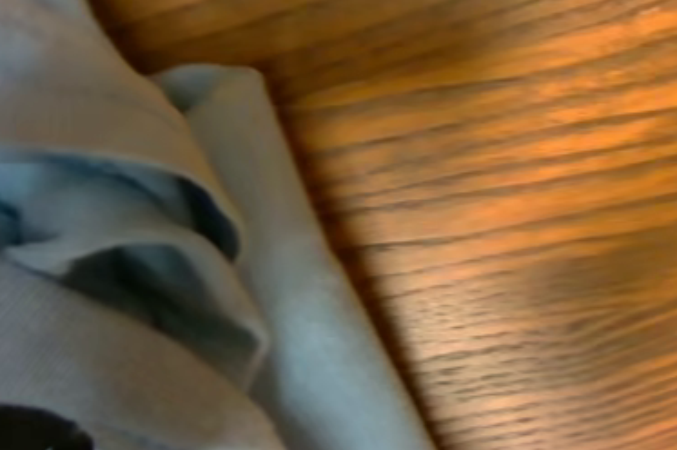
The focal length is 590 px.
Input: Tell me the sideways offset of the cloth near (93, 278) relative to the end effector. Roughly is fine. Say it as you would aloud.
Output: left by sixty-seven millimetres
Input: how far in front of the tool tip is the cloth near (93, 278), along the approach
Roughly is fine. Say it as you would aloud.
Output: twenty-six millimetres
